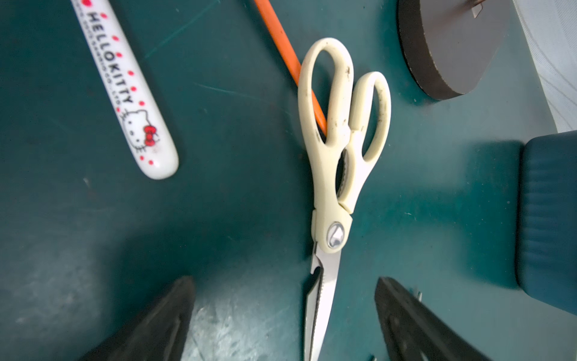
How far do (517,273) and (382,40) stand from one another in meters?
0.35

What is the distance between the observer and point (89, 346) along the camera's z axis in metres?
0.08

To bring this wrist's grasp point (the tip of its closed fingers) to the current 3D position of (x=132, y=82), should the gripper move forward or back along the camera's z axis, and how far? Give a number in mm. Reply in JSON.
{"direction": "back", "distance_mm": 17}

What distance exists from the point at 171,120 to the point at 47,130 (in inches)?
1.64

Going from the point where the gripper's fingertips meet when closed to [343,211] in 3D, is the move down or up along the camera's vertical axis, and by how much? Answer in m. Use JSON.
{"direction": "up", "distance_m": 0.029}

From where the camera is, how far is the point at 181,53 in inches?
3.82

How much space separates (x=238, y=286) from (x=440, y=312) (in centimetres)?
20.5

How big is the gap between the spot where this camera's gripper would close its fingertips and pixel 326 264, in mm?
39

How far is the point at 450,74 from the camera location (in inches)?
6.82

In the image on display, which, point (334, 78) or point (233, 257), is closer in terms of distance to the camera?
point (233, 257)

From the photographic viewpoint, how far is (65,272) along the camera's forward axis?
0.08m

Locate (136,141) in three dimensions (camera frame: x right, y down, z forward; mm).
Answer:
(-59, -12, 80)

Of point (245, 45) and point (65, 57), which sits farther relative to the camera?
point (245, 45)

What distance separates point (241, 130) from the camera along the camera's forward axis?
0.11m

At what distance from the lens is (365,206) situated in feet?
0.50

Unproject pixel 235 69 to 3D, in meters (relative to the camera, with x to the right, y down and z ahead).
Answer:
(-0.027, -0.053, 0.109)

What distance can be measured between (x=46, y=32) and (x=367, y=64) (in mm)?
175

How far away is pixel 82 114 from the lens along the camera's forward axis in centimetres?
8.0

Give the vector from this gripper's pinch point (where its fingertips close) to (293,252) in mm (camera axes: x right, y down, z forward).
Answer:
(5, -6, 27)

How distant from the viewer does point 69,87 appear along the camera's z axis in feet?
0.26

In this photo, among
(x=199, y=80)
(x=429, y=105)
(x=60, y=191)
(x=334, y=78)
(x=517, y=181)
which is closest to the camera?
(x=60, y=191)

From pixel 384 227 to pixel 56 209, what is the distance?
0.19 meters

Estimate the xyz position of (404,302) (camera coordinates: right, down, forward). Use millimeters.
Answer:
(45, 44, 75)

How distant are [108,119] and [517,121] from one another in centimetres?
47.3

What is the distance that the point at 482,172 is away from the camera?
0.24 m

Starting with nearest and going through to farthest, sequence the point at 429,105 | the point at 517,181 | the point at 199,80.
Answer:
the point at 199,80
the point at 429,105
the point at 517,181
